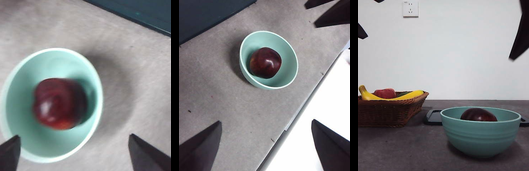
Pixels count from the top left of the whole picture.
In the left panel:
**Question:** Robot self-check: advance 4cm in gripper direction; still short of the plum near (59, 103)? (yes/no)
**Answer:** Yes

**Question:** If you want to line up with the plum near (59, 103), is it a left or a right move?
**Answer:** Left

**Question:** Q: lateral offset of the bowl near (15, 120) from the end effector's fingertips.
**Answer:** Left: 7.3cm

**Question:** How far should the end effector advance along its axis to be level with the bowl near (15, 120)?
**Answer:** 12.2cm

